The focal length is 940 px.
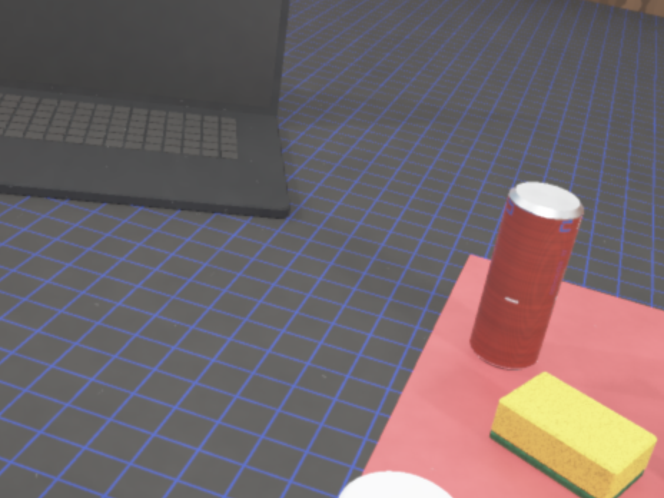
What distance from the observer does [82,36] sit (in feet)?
3.334

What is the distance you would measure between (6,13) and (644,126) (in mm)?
826

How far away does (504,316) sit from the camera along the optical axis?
68.2 centimetres

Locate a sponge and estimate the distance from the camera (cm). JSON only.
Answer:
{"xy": [573, 440], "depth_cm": 58.7}

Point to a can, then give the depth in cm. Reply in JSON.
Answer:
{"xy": [525, 275], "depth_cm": 66.3}

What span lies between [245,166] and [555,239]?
37.7cm

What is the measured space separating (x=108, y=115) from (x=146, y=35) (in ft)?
0.339

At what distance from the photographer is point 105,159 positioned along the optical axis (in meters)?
0.895

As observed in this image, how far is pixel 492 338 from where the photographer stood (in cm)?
69.3

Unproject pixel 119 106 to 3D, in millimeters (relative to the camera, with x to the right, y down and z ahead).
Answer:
(-230, -154, 1018)

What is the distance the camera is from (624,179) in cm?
109.6

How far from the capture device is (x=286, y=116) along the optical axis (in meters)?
1.108

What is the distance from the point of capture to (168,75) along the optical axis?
40.93 inches

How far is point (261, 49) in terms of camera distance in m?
1.046

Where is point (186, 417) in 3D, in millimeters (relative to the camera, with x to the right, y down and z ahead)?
(-93, 107, 600)
